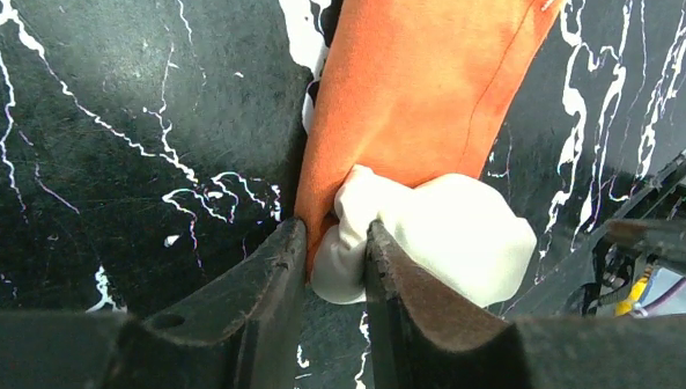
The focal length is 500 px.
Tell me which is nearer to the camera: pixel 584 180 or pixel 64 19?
pixel 64 19

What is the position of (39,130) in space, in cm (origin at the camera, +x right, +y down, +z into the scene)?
(-6.0, -1.3, 9.7)

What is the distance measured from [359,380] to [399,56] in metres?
0.131

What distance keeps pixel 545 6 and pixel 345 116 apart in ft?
0.290

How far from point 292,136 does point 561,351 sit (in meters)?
0.113

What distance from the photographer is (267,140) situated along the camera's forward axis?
0.133 metres

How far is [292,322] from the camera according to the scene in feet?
0.418

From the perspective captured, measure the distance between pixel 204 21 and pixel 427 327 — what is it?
0.082 m

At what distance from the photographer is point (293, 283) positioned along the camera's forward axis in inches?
4.78

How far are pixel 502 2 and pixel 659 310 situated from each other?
484mm

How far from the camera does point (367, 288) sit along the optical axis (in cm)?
13.6

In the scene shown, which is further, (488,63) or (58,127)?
(488,63)

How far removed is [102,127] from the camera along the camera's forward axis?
0.105 metres

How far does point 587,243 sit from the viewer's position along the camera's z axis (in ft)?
1.052

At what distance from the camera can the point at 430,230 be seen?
0.151 meters

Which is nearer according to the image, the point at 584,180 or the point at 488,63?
the point at 488,63

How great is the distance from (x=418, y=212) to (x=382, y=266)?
4.8 centimetres

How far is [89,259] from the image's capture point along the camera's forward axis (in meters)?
0.114

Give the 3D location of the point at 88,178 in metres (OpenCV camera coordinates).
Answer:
(-0.055, -0.003, 0.107)

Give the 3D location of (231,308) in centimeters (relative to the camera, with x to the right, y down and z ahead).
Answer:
(-1.8, 1.8, 8.2)

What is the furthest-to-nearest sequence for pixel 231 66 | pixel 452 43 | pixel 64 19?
pixel 452 43
pixel 231 66
pixel 64 19

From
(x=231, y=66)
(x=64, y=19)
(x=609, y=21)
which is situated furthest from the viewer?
(x=609, y=21)

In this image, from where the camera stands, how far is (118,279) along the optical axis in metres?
0.120
